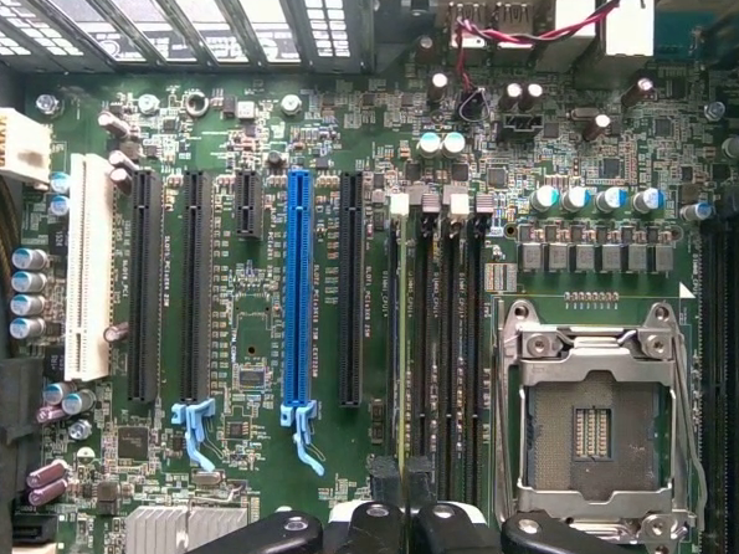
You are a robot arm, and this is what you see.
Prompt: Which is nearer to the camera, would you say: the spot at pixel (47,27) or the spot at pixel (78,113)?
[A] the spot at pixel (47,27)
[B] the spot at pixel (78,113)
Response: [A] the spot at pixel (47,27)

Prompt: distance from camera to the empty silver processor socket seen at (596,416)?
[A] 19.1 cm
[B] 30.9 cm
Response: [A] 19.1 cm

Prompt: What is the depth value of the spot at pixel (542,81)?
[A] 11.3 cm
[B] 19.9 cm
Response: [B] 19.9 cm

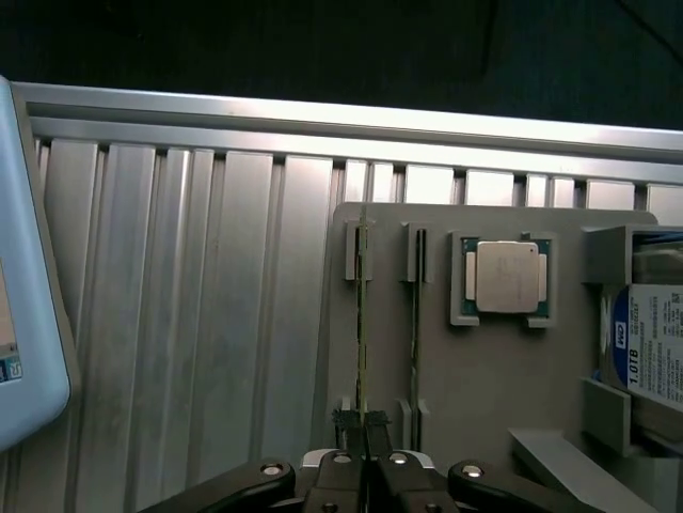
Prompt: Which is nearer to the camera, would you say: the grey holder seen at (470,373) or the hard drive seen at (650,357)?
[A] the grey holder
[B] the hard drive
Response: [B] the hard drive

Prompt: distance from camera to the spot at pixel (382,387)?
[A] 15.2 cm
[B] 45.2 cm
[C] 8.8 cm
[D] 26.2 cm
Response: [D] 26.2 cm

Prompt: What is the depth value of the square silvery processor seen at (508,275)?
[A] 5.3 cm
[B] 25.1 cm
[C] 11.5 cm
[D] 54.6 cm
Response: [B] 25.1 cm

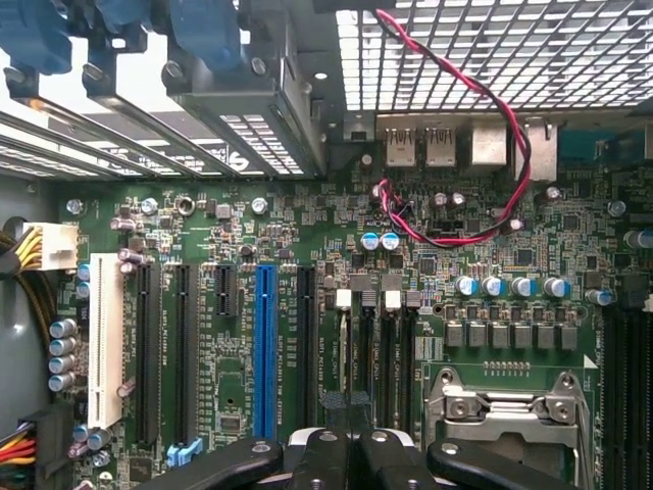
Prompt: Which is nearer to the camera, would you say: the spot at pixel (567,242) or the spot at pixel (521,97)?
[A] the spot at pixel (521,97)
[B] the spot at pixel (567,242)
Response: [A] the spot at pixel (521,97)

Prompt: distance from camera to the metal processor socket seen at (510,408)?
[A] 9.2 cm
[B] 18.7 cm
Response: [B] 18.7 cm

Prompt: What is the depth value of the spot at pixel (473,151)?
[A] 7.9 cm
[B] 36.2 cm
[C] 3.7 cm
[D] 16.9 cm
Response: [D] 16.9 cm

